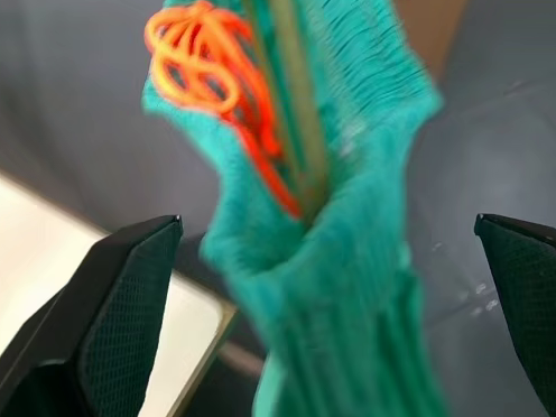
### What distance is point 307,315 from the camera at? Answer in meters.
0.084 metres

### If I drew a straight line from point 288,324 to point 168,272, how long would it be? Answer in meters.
0.030 metres

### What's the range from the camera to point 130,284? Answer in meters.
0.077 metres

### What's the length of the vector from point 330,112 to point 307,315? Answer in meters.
0.062 metres

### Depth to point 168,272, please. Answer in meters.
0.097 metres

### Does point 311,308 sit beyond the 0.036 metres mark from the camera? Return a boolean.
true

